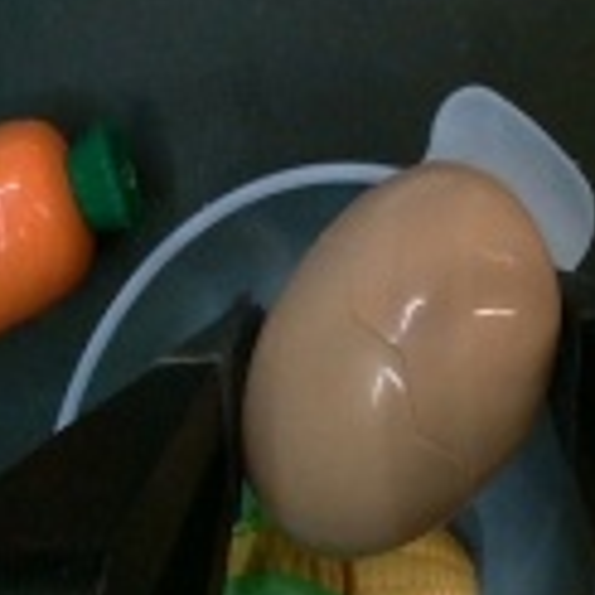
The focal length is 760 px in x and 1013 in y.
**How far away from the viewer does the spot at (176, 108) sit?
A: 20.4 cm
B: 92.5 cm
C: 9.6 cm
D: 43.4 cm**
A

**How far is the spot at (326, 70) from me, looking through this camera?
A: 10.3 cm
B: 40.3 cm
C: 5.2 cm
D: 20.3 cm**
D

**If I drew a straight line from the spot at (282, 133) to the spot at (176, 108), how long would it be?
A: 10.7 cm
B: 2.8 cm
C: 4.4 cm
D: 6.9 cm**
B

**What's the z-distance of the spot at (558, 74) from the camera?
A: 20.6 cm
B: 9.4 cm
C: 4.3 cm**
A

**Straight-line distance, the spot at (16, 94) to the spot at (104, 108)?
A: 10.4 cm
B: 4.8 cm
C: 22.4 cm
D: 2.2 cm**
D

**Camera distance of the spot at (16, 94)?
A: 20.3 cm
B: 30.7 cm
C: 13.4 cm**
A

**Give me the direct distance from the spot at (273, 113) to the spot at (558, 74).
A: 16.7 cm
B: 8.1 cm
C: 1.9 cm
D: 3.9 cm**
B

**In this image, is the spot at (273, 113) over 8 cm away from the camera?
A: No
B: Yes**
B

